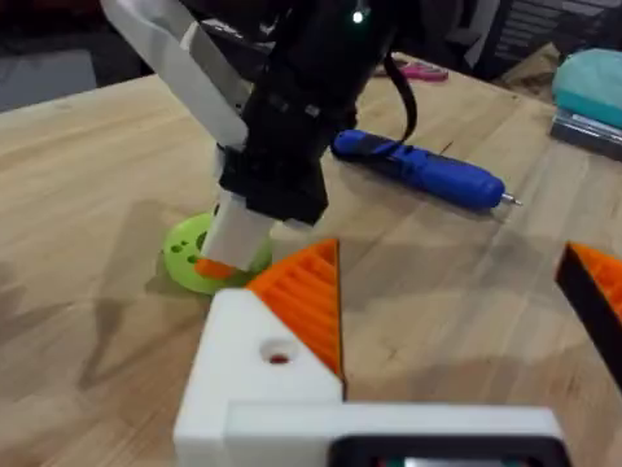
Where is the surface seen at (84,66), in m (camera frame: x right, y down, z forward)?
(-0.673, -0.498, 1.463)

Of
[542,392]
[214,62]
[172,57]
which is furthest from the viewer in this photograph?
[542,392]

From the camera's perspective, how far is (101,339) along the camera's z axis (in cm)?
33.8

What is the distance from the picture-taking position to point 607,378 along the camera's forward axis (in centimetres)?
35.8

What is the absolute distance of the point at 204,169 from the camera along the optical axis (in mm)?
531

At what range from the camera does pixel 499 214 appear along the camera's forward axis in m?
0.53

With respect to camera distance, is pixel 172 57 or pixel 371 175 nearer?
pixel 172 57

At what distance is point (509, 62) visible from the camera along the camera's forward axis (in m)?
1.73

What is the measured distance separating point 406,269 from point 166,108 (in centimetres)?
39.5

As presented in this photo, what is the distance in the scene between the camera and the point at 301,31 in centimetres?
24.3

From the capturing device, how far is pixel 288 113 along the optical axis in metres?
0.27

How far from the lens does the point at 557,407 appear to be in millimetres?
332

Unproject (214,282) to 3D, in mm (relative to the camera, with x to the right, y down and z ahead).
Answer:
(-74, 38, 369)

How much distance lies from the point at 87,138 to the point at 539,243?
0.52 meters

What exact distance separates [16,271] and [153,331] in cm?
12.5

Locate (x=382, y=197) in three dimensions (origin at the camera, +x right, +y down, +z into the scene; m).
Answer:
(0.082, -0.040, 0.530)

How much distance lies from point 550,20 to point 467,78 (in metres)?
1.02

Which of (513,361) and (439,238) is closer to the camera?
(513,361)

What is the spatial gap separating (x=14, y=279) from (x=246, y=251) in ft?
0.64

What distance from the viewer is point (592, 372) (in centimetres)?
36.0

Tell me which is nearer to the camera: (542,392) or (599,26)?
(542,392)

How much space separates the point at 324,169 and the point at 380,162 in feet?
0.22

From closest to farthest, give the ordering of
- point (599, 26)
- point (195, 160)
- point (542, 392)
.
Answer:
1. point (542, 392)
2. point (195, 160)
3. point (599, 26)
